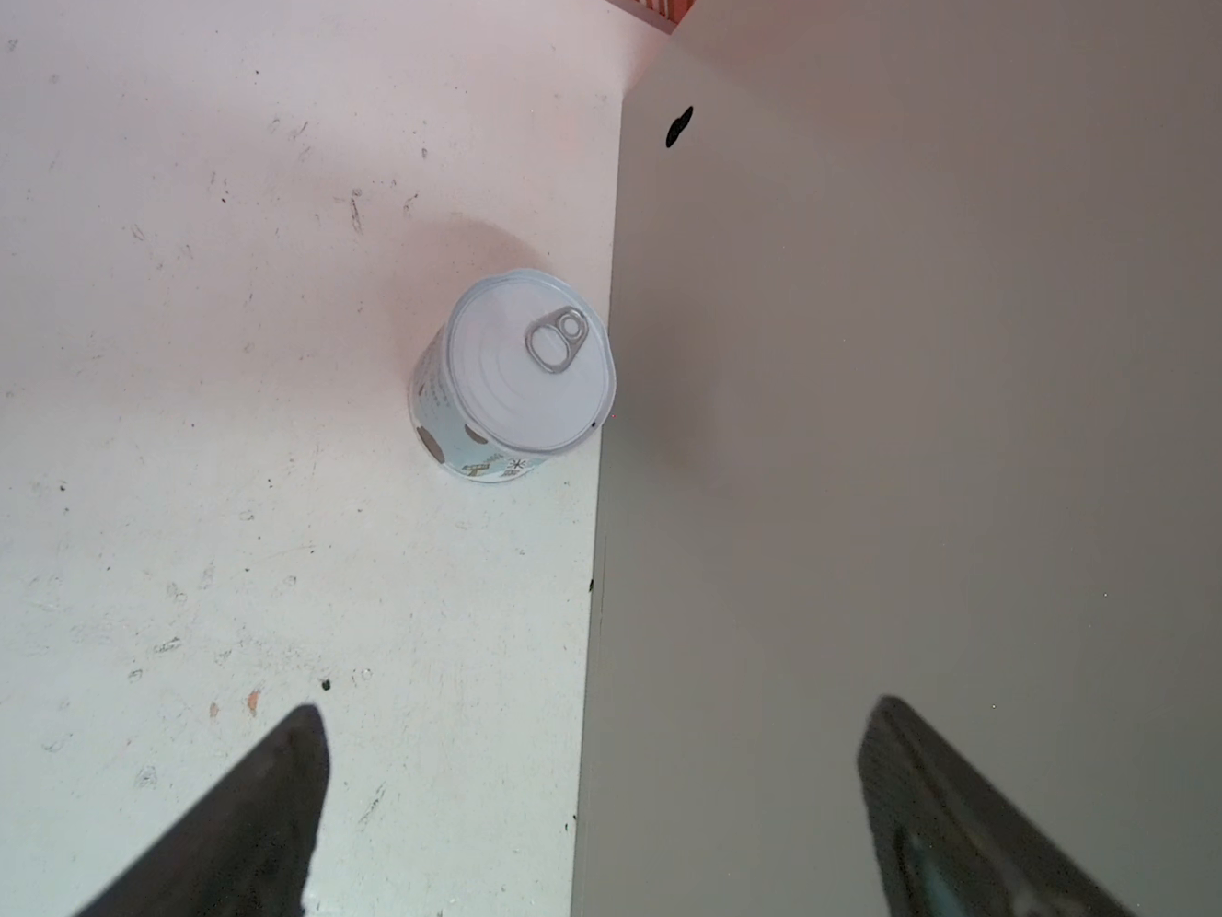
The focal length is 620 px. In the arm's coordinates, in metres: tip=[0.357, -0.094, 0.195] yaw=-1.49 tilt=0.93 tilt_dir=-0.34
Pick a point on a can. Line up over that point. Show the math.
Can: at (514, 375)
Where the gripper would land: (363, 683)
Gap right in the picture: about 0.035 m
Gap up in the picture: about 0.107 m
Picture right, in the arm's axes = (cos(yaw), sin(yaw)) = (cos(-1.49), sin(-1.49)) = (0.081, -0.997)
Picture up, in the arm's axes = (-sin(yaw), cos(yaw)) = (0.997, 0.081)
Move = gap right * picture right + gap up * picture up = 0.035 * (0.081, -0.997) + 0.107 * (0.997, 0.081) = (0.110, -0.026) m
Goal = tip + move = (0.357, -0.094) + (0.110, -0.026) = (0.467, -0.120) m
Distance to move = sqrt(0.110^2 + (-0.026)^2) = 0.113 m
Lined up already (within 0.02 m)? 0.113 >= 0.02, so no
